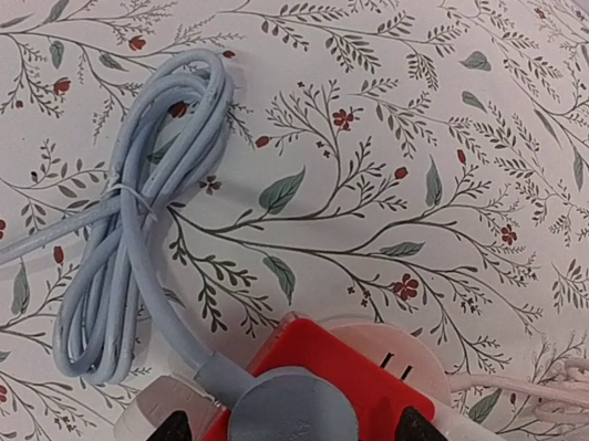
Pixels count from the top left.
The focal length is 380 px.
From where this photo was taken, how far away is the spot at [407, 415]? Depth: 85 mm.
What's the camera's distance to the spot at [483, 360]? That's 215 mm.
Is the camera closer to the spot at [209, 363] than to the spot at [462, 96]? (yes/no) Yes.
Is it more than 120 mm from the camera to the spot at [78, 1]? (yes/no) Yes.
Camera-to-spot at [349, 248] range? Depth: 208 mm.
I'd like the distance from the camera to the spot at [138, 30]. About 204 mm.
